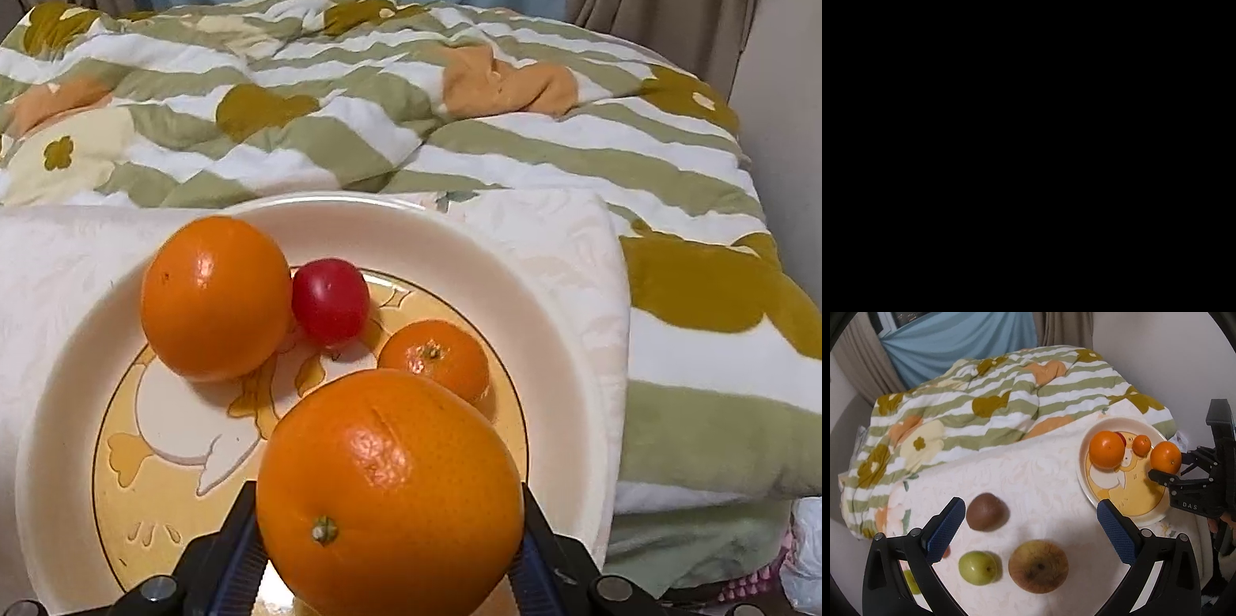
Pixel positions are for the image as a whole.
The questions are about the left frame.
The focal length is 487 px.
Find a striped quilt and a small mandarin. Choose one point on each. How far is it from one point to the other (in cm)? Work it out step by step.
Striped quilt: at (382, 93), depth: about 54.4 cm
Small mandarin: at (435, 359), depth: about 14.7 cm
Offset in the image plane: about 34.9 cm
Depth offset = 54.4 - 14.7 = 39.7 cm
Straight-line distance = sqrt(offset in the image plane^2 + depth offset^2) = sqrt(34.9^2 + 39.7^2) = 52.9 cm
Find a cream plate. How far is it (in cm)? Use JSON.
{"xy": [65, 402], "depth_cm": 15.8}
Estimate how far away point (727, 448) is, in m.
0.28
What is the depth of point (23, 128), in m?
0.68
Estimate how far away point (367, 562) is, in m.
0.08
